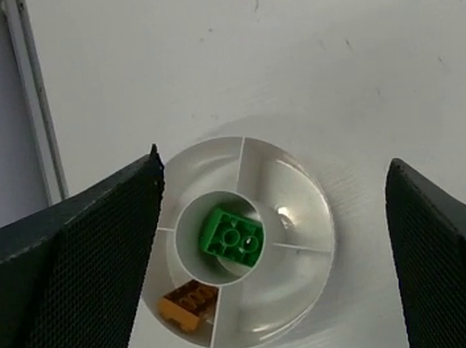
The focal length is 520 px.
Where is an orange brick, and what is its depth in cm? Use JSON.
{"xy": [188, 303], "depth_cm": 36.7}
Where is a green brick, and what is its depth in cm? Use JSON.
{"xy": [230, 235], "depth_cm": 38.8}
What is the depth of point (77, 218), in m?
0.096
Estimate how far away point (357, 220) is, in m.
0.445
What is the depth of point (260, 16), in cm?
51.1
